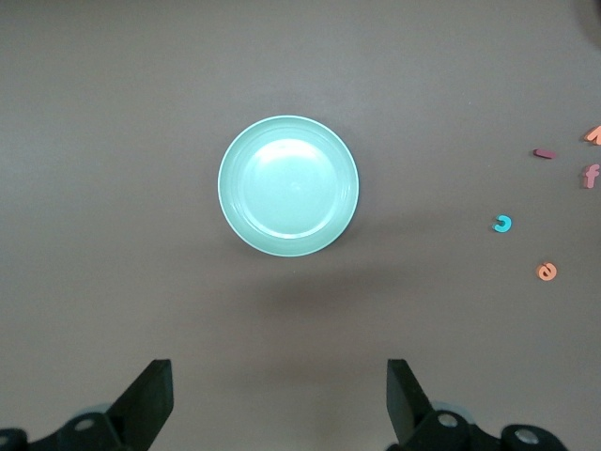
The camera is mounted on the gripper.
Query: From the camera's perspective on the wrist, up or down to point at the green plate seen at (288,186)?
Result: up
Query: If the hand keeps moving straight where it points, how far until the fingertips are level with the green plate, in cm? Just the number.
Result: 37.0
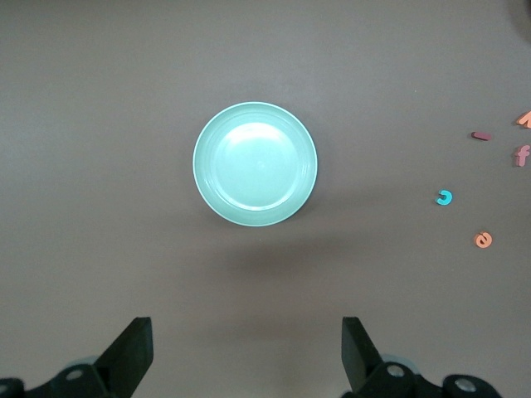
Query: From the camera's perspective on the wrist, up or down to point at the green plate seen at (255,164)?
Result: up
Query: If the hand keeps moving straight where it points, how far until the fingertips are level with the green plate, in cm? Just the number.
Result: 37.0
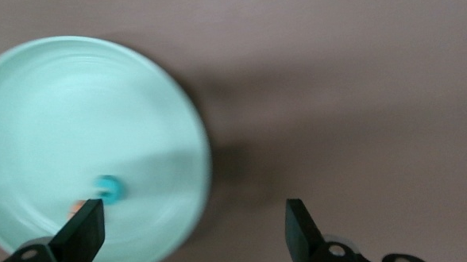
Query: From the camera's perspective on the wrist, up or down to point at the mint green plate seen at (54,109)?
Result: up
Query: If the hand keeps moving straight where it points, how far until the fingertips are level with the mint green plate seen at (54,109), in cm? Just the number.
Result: 8.6
